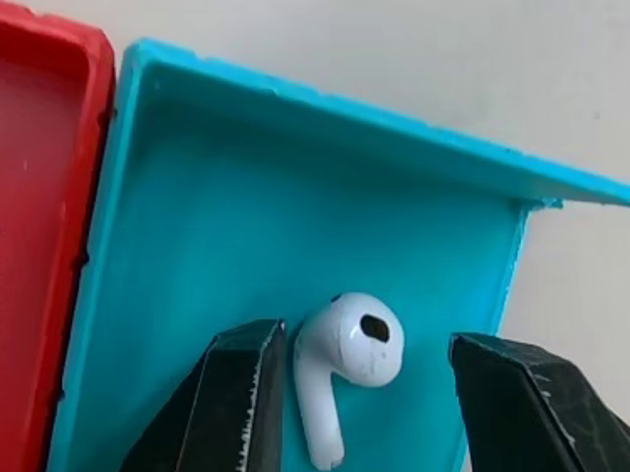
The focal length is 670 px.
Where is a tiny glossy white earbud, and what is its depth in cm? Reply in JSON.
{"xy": [345, 358], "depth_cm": 10.2}
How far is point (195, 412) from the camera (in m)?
0.072
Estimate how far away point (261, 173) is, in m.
0.100
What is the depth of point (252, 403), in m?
0.073
